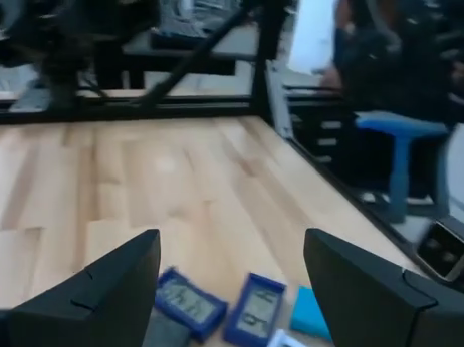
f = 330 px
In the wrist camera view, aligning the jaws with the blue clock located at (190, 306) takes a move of two centimetres to the left and twelve centimetres down.
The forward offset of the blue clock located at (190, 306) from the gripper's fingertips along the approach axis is eleven centimetres.
